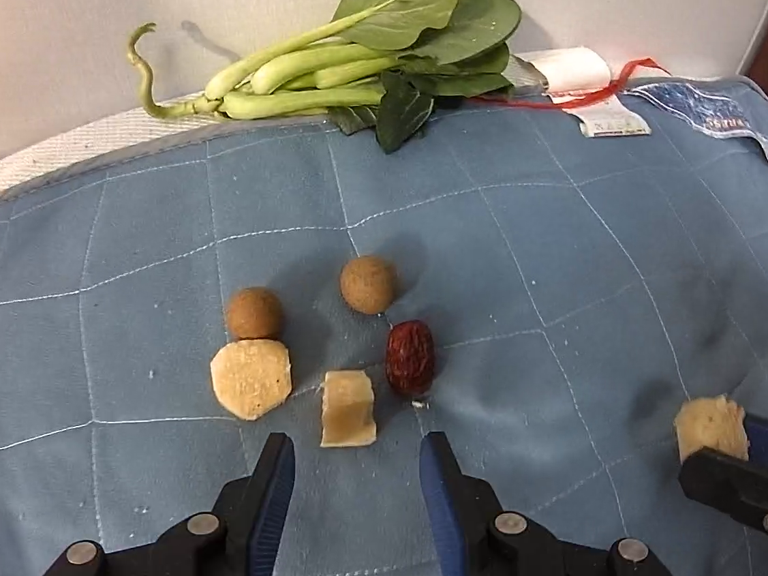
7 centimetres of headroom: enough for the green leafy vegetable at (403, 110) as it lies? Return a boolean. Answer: True
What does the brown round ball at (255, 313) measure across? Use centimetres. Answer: 2.1 centimetres.
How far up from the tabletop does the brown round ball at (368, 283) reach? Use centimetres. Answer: 1.7 centimetres.
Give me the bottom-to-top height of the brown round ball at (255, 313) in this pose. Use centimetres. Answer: 2.1 centimetres.
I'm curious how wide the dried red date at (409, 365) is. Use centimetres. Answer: 1.8 centimetres.
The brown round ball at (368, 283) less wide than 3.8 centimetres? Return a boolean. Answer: True
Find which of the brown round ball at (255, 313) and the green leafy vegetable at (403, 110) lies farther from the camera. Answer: The green leafy vegetable.
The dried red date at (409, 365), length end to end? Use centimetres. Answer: 2.7 centimetres.
